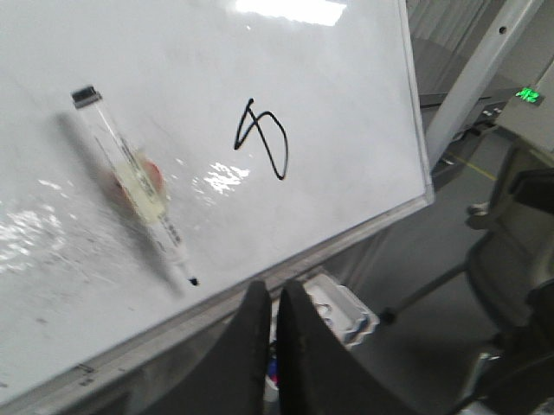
the white tray seen at (342, 311) z-depth	618mm
the spot at pixel (28, 302) z-depth	228mm
the spot at pixel (66, 275) z-depth	244mm
the spot at pixel (255, 87) z-depth	373mm
the spot at pixel (145, 60) z-depth	291mm
the spot at pixel (68, 41) z-depth	251mm
